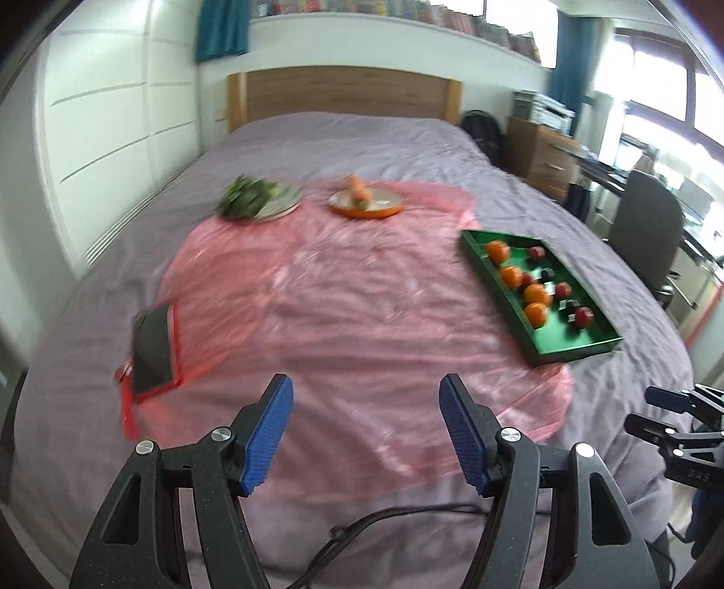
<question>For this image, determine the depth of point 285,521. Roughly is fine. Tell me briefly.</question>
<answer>173 mm or so.</answer>
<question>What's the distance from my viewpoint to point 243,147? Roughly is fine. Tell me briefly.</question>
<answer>It's 1118 mm away.</answer>
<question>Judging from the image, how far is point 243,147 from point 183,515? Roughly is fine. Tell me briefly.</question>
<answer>Roughly 1382 mm.</answer>
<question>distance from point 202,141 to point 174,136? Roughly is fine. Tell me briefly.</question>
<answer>404 mm or so.</answer>
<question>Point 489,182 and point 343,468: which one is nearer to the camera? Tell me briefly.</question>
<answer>Going with point 343,468.</answer>
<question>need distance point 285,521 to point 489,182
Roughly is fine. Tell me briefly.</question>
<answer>About 1144 mm, straight-line.</answer>
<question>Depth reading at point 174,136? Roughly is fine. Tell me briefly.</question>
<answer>Looks like 1188 mm.</answer>
